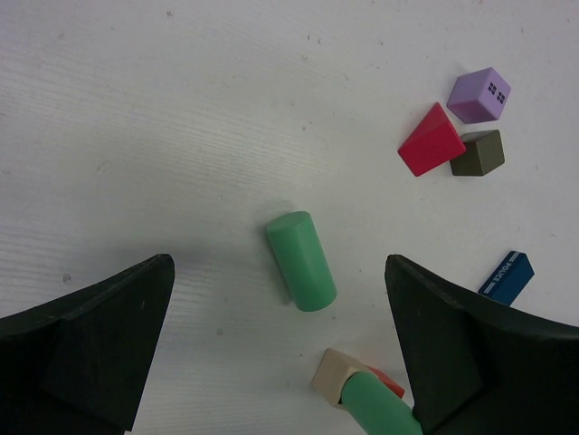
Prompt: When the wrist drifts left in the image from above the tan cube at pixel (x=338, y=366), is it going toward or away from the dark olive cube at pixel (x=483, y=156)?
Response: away from

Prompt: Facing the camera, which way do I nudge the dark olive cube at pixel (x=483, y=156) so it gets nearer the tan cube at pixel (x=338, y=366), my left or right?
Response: right

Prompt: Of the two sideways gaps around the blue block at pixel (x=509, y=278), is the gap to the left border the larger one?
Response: yes

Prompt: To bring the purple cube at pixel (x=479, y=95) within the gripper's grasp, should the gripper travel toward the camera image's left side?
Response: no

